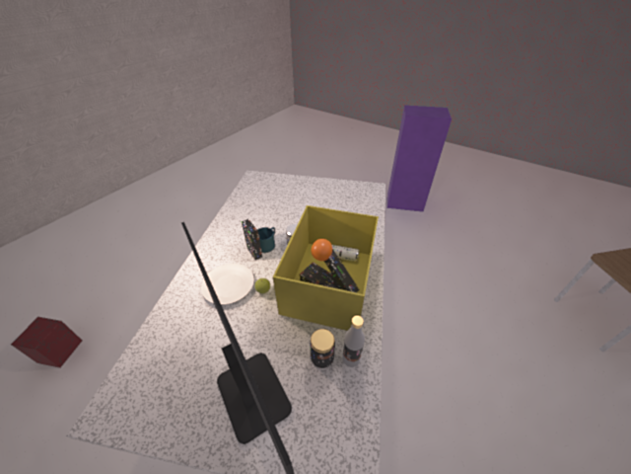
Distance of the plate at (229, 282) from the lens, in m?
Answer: 1.22
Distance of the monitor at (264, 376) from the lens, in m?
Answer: 0.94
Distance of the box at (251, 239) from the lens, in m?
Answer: 1.23
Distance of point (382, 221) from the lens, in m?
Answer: 1.51
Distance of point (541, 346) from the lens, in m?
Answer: 1.91
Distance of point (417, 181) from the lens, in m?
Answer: 2.71
